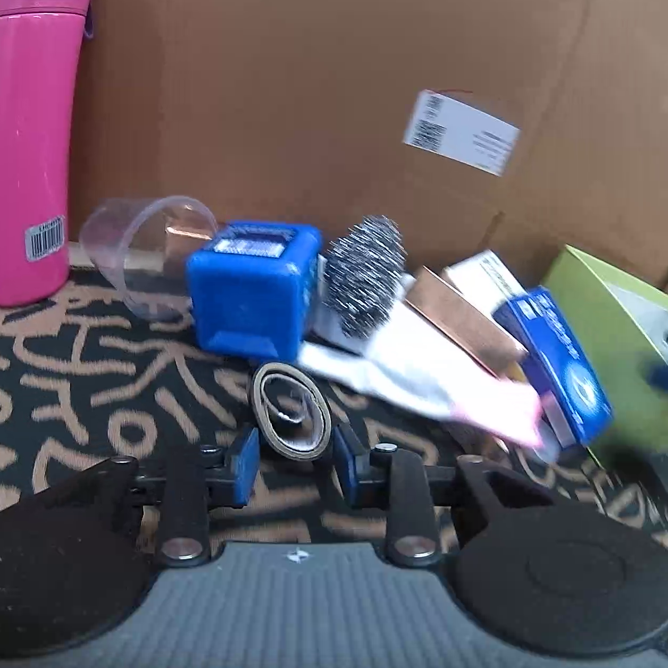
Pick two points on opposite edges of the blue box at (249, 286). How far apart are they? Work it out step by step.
True size ≈ 7.0 cm
Edge pixels: (240, 356), (258, 221)
Size in the image = √((258 − 240)² + (356 − 221)²) = 136 px
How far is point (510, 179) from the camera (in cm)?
24.0
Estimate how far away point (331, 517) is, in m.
0.150
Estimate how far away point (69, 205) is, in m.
0.219
